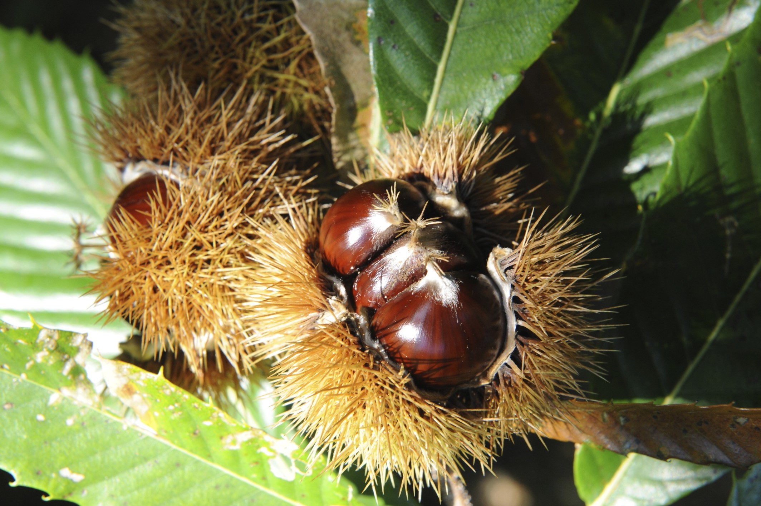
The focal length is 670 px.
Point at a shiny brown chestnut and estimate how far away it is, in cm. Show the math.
Location: (443, 328)
Edge pixels: (384, 348), (501, 307)
Span in pixels = √((501 - 384)² + (348 - 307)²) = 124 px
Real span ≈ 2.6 cm
Distance = focal length × real span / span in pixels = 670 × 2.6 / 124 = 14.0 cm
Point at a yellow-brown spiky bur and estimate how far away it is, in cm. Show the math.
Location: (352, 339)
Edge pixels: (276, 385), (593, 239)
Span in pixels = √((593 - 276)² + (385 - 239)²) = 349 px
Real span ≈ 7.7 cm
Distance = focal length × real span / span in pixels = 670 × 7.7 / 349 = 14.8 cm
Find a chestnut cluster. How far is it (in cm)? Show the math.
Location: (414, 284)
Edge pixels: (350, 190), (481, 382)
Span in pixels = √((481 - 350)² + (382 - 190)²) = 232 px
Real span ≈ 5.1 cm
Distance = focal length × real span / span in pixels = 670 × 5.1 / 232 = 14.7 cm
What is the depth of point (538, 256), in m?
0.142
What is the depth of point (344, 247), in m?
0.150
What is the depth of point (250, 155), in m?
0.177
